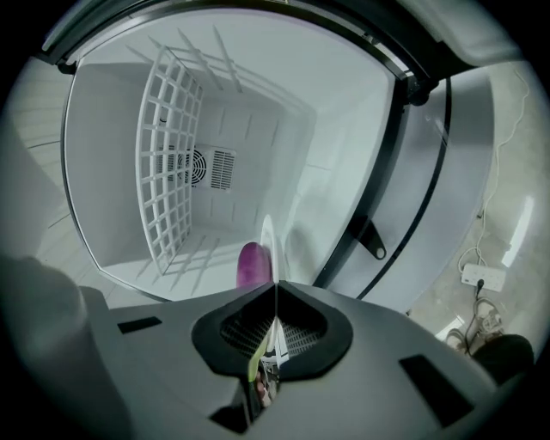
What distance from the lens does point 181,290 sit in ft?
0.673

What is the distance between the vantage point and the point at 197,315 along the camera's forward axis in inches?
1.96

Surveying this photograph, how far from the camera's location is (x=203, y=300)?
65mm

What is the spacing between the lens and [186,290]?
211 millimetres

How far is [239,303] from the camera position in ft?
0.219

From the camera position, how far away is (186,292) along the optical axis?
0.208 meters

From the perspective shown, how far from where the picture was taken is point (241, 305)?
0.214 feet

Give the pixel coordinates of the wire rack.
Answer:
[177,172]
